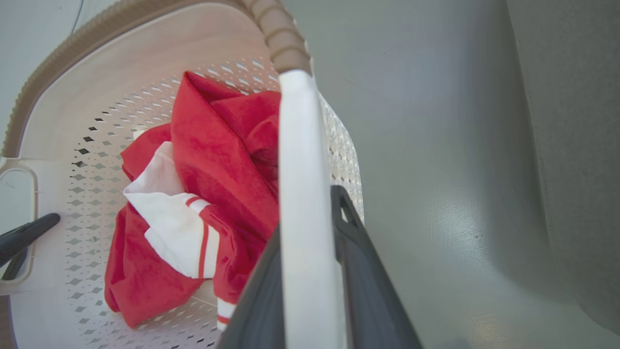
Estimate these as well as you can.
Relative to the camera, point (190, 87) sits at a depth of 16 centimetres.
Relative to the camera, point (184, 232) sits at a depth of 16 centimetres.
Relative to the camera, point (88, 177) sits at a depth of 22 centimetres.
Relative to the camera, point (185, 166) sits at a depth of 16 centimetres.
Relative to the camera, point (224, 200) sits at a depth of 16 centimetres.
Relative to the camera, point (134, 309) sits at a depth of 19 centimetres.
